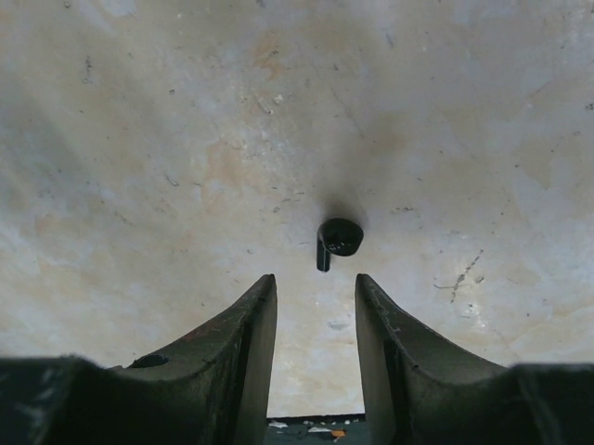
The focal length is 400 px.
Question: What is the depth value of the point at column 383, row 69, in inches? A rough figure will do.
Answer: 5

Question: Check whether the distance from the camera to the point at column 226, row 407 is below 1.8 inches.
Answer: nope

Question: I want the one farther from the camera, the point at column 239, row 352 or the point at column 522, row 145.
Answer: point at column 522, row 145

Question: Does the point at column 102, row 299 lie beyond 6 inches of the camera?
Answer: yep

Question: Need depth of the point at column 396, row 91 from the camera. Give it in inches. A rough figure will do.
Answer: 5

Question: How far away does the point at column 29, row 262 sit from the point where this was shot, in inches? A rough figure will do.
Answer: 9

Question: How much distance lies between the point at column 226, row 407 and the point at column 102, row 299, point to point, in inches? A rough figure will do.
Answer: 8

